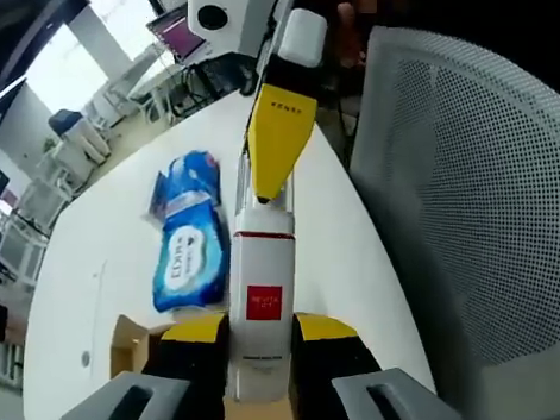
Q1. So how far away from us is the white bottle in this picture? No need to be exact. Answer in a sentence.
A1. The estimated depth of the white bottle from the camera is 11cm.

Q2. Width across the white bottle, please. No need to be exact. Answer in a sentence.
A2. From the image, the width of the white bottle is estimated at 3cm.

